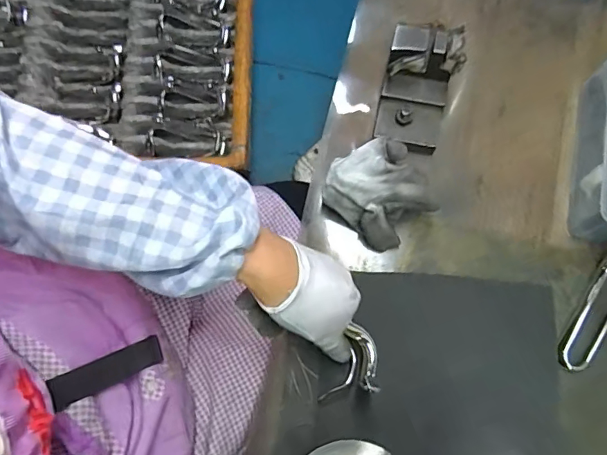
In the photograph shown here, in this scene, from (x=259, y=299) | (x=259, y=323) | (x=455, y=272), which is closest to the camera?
(x=259, y=299)

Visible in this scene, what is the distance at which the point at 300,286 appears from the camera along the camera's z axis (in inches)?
13.32

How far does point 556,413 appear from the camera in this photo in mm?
409

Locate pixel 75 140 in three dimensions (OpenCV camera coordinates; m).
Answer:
(-0.156, -0.060, 0.325)

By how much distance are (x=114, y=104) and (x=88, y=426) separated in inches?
22.24

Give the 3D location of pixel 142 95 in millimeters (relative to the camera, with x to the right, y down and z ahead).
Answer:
(-259, -213, 763)

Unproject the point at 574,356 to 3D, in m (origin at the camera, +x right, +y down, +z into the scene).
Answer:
(0.241, 0.115, 0.422)

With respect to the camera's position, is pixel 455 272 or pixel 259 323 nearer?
pixel 259 323

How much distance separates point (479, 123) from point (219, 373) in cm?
36.5

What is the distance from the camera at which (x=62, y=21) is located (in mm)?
808

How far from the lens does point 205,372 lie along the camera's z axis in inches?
19.25

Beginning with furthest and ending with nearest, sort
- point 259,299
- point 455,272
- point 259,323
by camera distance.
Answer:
point 455,272
point 259,323
point 259,299

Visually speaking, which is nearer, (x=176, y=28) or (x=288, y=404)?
(x=288, y=404)

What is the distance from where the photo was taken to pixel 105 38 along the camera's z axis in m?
0.819

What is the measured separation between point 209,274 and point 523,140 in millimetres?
349

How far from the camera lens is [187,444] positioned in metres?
0.422

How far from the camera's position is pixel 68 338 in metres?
0.395

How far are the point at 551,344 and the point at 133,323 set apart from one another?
0.376 metres

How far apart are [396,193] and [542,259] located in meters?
0.169

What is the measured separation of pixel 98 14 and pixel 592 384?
892 mm

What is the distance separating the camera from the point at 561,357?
0.423 meters

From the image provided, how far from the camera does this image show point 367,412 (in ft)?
1.355

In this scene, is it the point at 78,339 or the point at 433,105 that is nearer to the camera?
the point at 78,339
